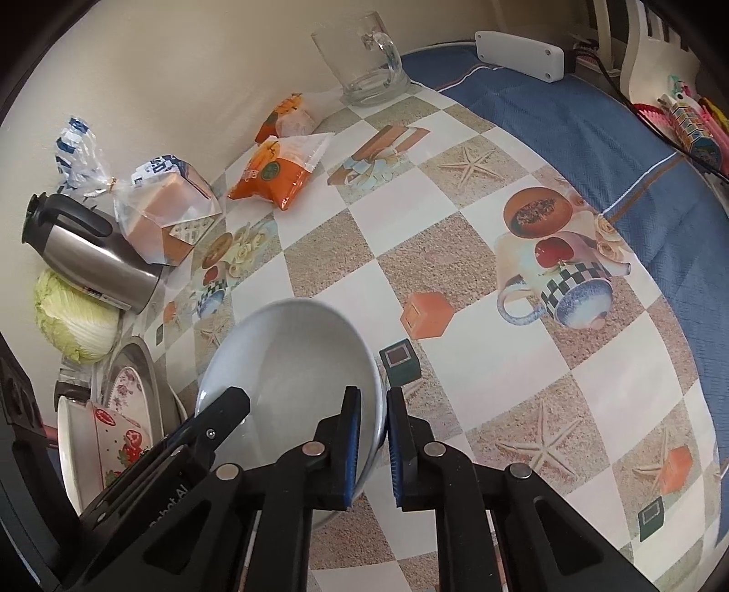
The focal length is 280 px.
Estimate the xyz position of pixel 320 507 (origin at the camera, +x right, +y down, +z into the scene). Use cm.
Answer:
(-1.4, 5.1, 6.4)

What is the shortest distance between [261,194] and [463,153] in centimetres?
18.6

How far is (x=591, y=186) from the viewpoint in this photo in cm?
13.5

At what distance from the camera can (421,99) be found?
0.751 feet

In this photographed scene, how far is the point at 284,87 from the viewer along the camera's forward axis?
289 mm

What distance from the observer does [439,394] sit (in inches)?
5.63

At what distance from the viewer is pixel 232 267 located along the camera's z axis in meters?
0.25

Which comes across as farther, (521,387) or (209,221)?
(209,221)

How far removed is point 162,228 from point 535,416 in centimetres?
38.3

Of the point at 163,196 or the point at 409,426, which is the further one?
the point at 163,196

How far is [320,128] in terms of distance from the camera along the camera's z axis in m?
0.28

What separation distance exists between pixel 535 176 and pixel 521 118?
0.08m

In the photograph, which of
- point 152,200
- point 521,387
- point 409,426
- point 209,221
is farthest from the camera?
point 209,221

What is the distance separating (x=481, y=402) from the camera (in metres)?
0.13

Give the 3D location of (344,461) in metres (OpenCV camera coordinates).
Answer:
(-0.007, 0.040, 0.073)

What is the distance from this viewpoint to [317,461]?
7.1 centimetres

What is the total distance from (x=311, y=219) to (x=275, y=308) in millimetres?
113
